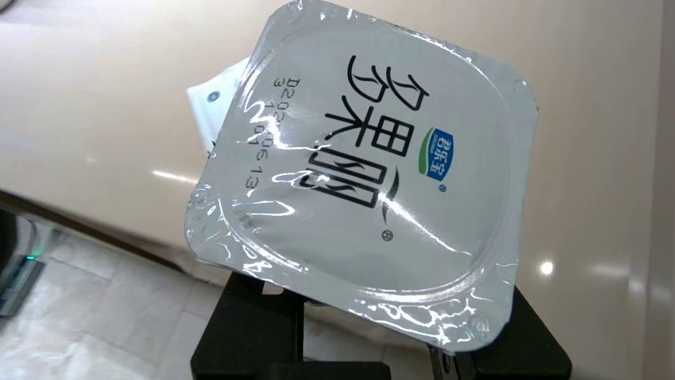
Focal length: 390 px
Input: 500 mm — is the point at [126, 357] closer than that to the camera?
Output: No.
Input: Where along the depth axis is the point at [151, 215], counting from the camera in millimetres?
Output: 347
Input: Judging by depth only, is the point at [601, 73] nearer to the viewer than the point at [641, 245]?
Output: No.
